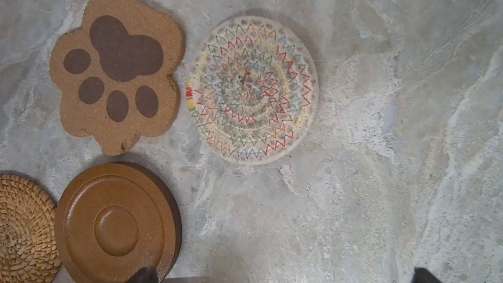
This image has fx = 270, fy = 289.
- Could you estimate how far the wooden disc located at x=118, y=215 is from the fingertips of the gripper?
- 19.8 cm
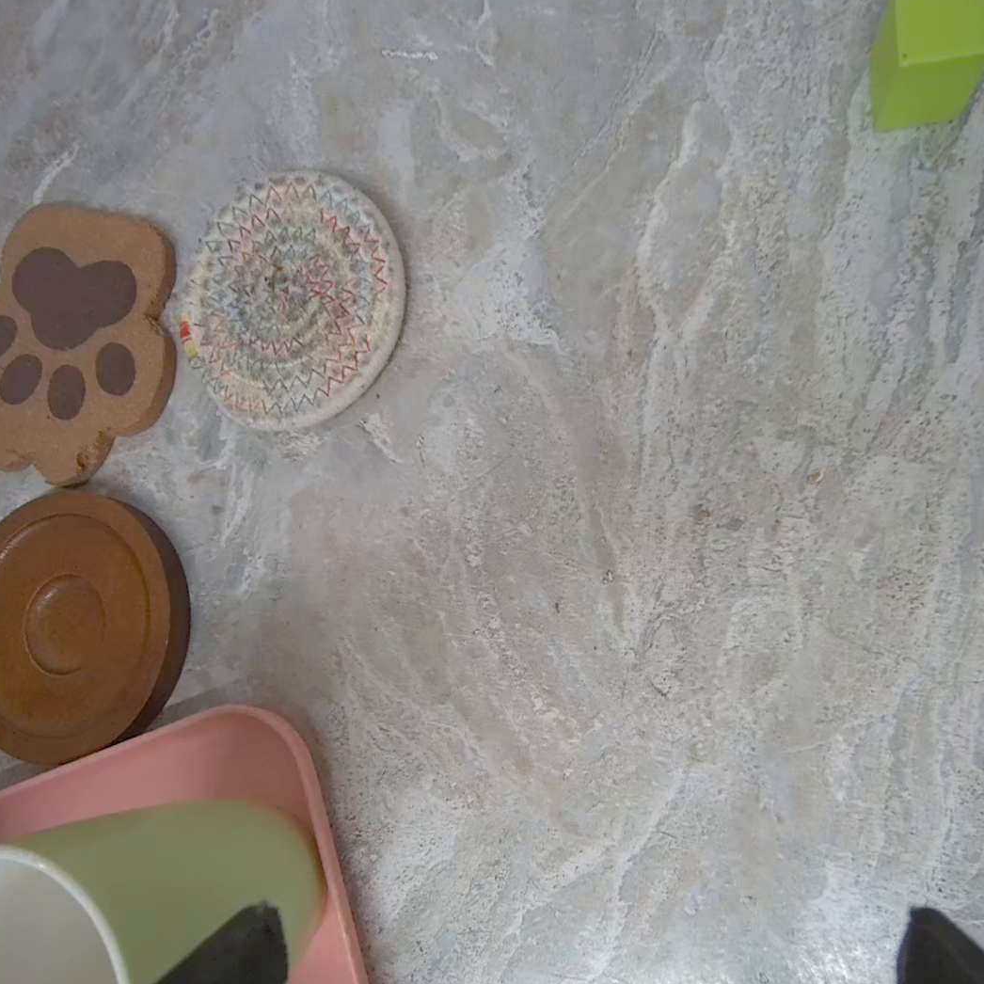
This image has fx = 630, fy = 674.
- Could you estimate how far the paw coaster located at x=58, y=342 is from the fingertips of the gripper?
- 35.1 cm
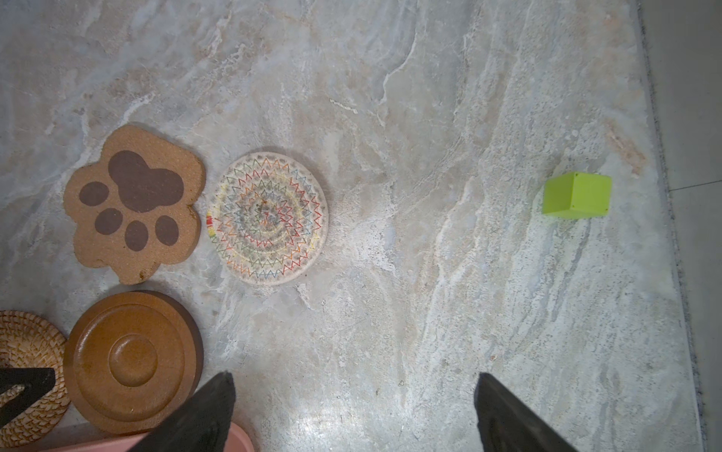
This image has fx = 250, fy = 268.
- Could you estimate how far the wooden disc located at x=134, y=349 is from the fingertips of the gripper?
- 23.1 cm
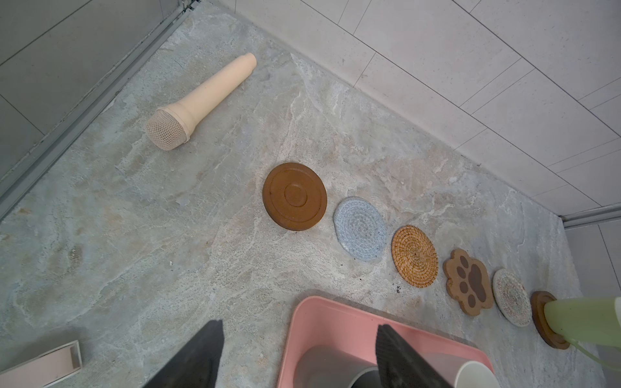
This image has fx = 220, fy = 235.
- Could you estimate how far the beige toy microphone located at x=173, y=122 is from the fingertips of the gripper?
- 29.4 cm
